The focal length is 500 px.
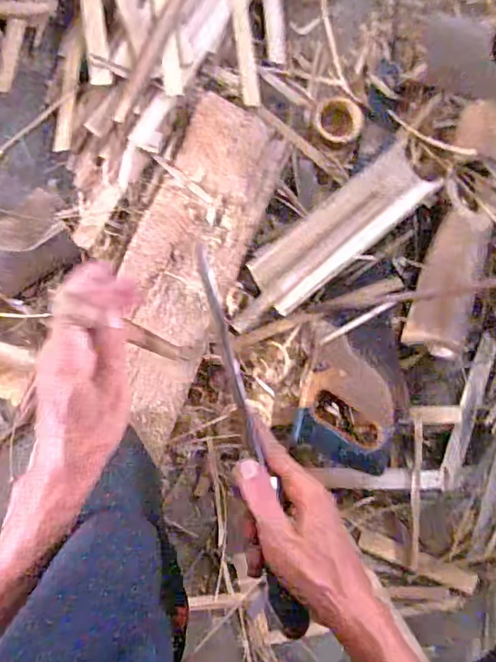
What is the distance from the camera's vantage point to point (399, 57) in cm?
64.2

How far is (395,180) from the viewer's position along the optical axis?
604 mm

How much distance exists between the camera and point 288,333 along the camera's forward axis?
57.4 cm

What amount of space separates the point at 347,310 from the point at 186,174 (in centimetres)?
24.2

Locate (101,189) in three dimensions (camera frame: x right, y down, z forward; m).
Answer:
(-0.165, -0.159, 0.565)

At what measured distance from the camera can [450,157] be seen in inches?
24.23

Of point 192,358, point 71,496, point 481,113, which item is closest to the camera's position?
point 71,496

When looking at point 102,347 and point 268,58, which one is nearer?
point 102,347

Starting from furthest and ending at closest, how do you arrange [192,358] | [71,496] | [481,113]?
[481,113] → [192,358] → [71,496]

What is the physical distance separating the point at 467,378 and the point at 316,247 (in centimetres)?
24.4

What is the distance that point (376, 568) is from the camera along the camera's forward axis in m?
0.58

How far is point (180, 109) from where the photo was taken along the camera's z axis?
0.58 metres

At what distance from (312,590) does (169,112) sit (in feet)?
1.64

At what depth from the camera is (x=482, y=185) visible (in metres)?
0.61

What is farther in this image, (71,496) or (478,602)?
(478,602)

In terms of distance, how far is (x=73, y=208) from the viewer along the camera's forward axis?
564mm

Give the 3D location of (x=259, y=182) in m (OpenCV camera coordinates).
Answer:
(0.013, -0.165, 0.560)

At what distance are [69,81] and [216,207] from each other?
23.0cm

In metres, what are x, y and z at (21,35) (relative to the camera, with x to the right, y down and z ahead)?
(-0.262, -0.342, 0.584)

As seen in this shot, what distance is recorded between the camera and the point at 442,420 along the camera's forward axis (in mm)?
597

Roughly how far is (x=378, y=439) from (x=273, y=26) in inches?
20.34

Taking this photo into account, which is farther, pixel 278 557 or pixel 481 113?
pixel 481 113

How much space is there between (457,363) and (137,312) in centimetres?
38.1
